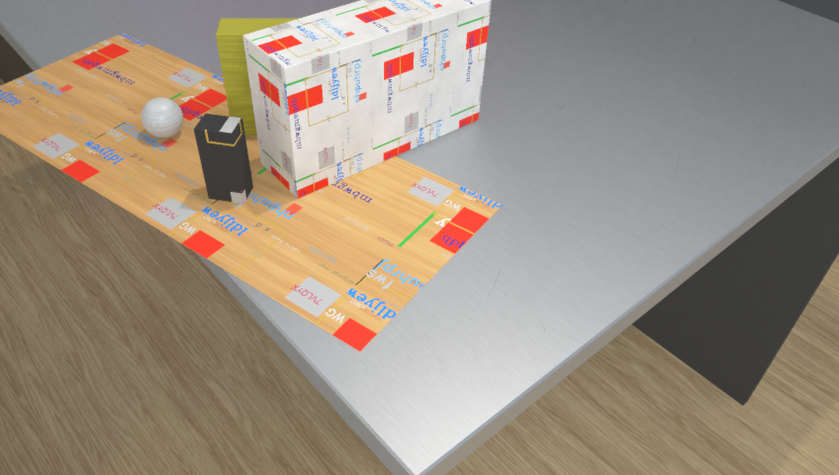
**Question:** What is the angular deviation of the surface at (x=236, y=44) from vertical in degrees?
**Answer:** 0 deg

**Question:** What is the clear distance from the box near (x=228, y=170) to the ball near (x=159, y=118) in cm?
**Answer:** 9 centimetres

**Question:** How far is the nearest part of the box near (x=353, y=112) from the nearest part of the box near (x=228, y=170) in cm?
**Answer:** 3 centimetres

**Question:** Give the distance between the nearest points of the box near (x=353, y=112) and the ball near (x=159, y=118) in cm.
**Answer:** 10 centimetres

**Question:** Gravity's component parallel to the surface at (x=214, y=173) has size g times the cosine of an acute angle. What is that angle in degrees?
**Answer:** 0 deg

